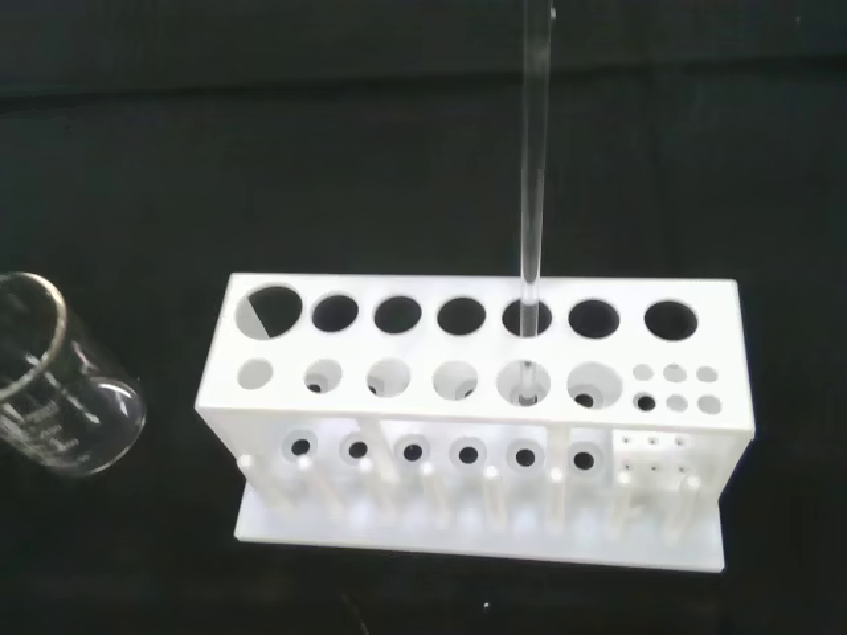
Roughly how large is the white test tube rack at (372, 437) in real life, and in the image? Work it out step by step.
Physical size ≈ 22.6 cm
Opposite edges: (200, 413), (753, 426)
Apparent size = √((753 - 200)² + (426 - 413)²) = 553 px
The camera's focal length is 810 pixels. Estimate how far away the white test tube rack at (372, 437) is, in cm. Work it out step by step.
Distance = focal length × physical size / apparent size = 810 × 22.6 / 553 = 33.1 cm
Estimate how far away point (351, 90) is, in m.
0.569
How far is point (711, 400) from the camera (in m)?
0.319
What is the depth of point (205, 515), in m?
0.410
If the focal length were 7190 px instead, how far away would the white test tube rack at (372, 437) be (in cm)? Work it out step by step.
Distance = focal length × physical size / apparent size = 7190 × 22.6 / 553 = 293.8 cm
